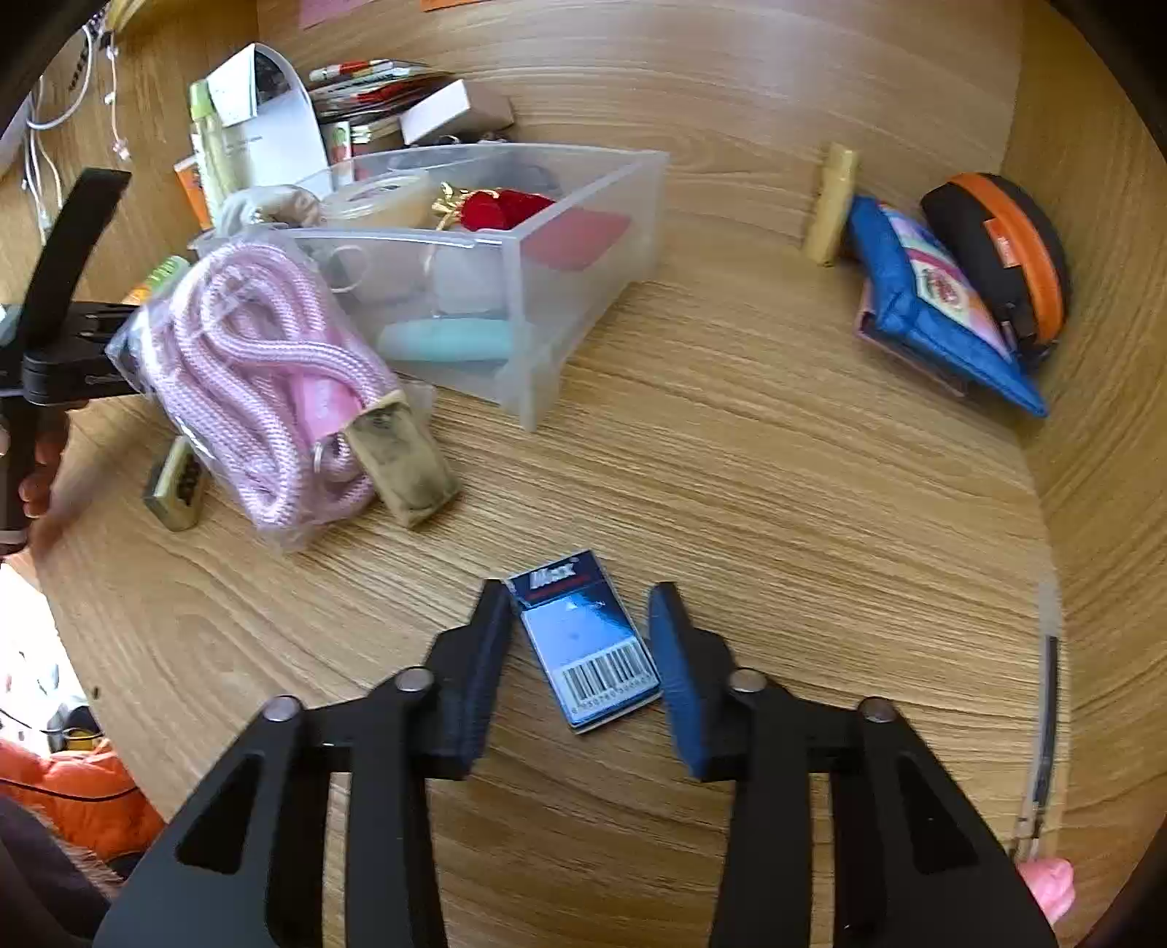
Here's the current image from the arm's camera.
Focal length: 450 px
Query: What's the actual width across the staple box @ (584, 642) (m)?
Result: About 0.028 m
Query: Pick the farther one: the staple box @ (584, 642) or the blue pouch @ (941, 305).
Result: The blue pouch
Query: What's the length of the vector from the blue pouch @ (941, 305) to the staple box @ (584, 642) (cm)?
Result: About 23.1 cm
